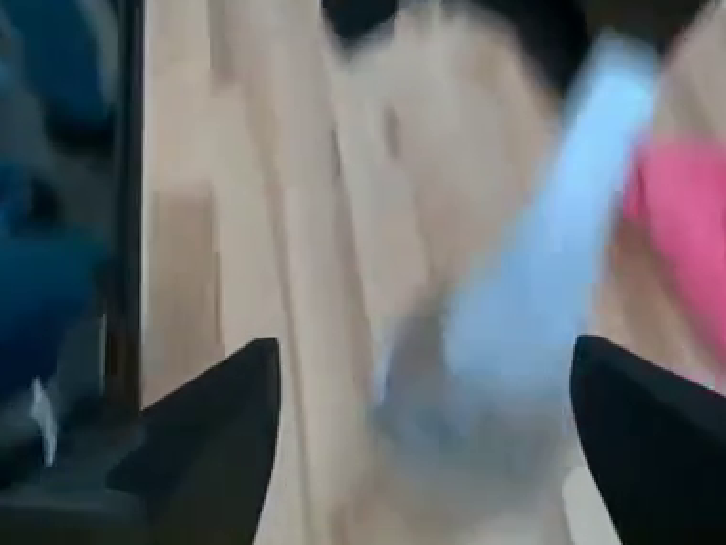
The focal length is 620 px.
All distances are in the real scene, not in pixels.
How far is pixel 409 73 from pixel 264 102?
4.44 inches

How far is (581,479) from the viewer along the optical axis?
33.9 centimetres

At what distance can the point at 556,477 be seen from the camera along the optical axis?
0.34 meters

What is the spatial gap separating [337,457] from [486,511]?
0.283 ft

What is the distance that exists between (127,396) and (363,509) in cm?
14.6

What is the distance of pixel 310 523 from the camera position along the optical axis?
0.34 meters

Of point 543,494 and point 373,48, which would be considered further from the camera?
point 373,48

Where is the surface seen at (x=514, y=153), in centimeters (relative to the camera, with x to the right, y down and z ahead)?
(10.8, -8.4, 43.5)

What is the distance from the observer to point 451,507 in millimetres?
336

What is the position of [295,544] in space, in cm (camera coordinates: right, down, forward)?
(-3.6, 14.5, 33.3)

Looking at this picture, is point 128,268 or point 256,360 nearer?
point 256,360

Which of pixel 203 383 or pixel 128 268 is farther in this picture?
pixel 128 268

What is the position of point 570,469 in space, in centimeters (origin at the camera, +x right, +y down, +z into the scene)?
(11.5, 10.9, 34.1)

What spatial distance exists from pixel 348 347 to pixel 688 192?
22.8 cm

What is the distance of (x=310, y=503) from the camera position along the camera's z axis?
13.42 inches

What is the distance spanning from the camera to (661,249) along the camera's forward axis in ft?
1.24

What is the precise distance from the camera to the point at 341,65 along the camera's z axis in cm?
47.9

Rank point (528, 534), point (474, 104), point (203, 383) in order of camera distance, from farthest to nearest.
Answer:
1. point (474, 104)
2. point (528, 534)
3. point (203, 383)

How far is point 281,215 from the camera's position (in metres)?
0.42

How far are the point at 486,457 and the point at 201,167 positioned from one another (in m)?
0.27

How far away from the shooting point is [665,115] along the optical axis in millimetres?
442

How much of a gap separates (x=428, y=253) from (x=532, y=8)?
170 mm

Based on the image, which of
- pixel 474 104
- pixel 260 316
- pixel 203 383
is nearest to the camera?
pixel 203 383
